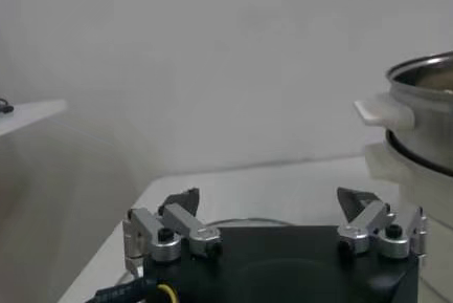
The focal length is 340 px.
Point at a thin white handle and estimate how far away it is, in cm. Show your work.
Location: (381, 111)
Opposite edges: (359, 112), (412, 112)
Span in the image = 412 - 359 = 53 px
True span ≈ 5.0 cm
Distance = focal length × true span / span in the image = 340 × 5.0 / 53 = 32.1 cm
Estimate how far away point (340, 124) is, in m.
0.709
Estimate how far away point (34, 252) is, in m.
0.845
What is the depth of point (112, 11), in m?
0.682
